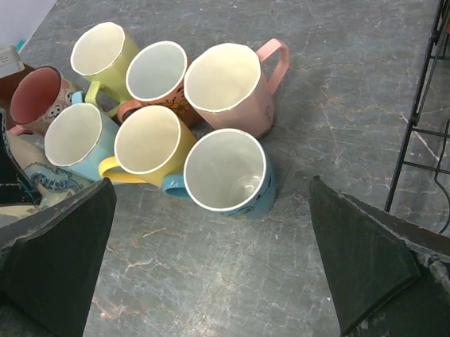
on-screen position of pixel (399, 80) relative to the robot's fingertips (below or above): Above.
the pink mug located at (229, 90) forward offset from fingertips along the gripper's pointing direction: 8.5 in.
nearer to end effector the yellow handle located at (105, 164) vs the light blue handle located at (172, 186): The light blue handle.
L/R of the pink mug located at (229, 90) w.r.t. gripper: Right.
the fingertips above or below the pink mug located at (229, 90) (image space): Below.
